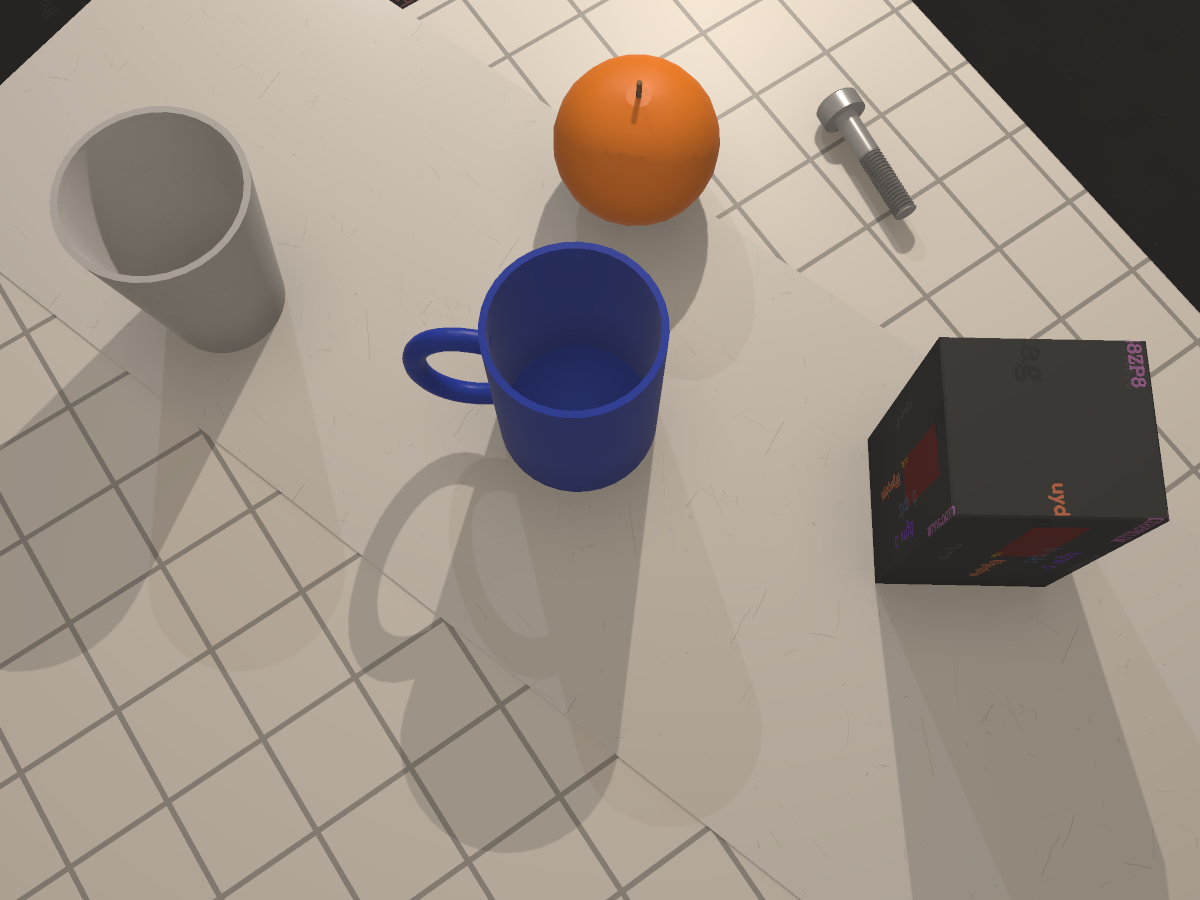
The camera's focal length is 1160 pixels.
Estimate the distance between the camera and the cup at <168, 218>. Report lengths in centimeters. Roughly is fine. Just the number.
54
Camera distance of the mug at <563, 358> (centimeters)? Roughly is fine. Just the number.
56
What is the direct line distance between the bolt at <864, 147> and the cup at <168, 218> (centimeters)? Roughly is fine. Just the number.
34
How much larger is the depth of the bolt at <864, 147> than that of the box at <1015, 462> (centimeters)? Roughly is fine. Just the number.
16
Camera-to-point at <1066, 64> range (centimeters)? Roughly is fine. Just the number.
75
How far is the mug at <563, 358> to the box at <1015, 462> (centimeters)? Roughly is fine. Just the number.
22
